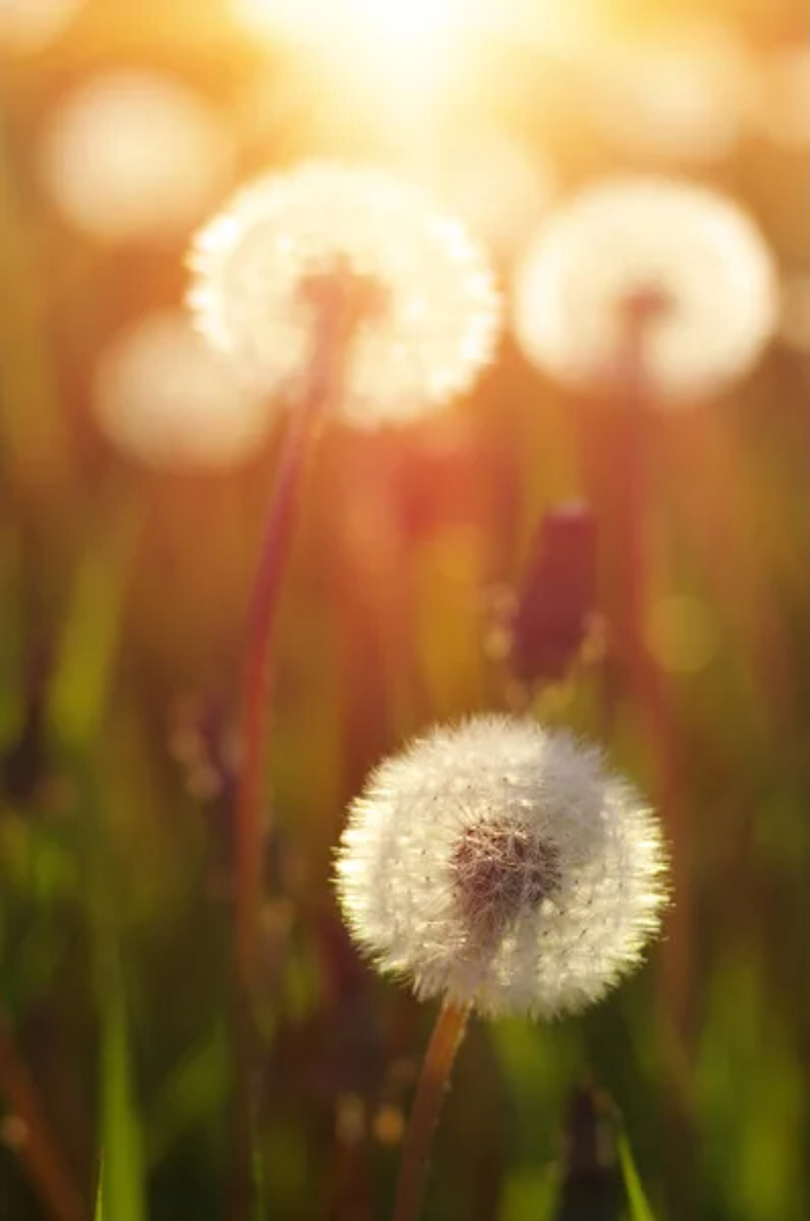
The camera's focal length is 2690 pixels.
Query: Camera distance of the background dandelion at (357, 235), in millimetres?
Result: That's 416mm.
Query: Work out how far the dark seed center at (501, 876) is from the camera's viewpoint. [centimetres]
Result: I'd estimate 31.9cm.
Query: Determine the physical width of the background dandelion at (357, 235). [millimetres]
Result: About 49mm.
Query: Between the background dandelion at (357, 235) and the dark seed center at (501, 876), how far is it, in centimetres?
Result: Straight line: 13.4cm.
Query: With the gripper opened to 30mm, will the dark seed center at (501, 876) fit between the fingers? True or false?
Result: True
